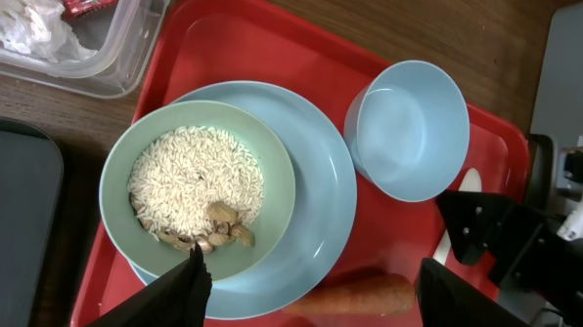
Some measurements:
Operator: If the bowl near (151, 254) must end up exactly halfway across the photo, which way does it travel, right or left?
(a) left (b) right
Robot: b
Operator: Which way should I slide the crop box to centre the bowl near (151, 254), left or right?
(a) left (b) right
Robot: a
